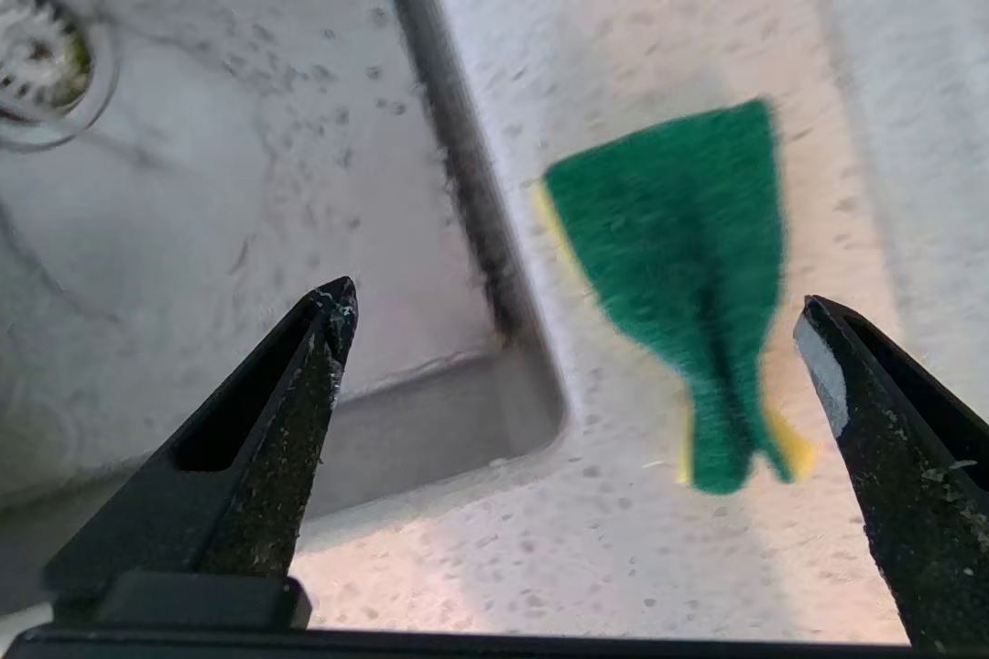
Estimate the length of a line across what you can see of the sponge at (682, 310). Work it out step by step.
True span ≈ 9.7 cm
Edge pixels: (647, 127), (718, 493)
Span in pixels = √((718 - 647)² + (493 - 127)²) = 373 px
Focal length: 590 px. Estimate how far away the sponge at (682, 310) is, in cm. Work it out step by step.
Distance = focal length × true span / span in pixels = 590 × 9.7 / 373 = 15.3 cm
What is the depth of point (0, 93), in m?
0.355
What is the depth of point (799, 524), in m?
0.169
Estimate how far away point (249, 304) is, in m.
0.365
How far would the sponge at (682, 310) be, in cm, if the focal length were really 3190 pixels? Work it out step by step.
Distance = focal length × true span / span in pixels = 3190 × 9.7 / 373 = 83.0 cm
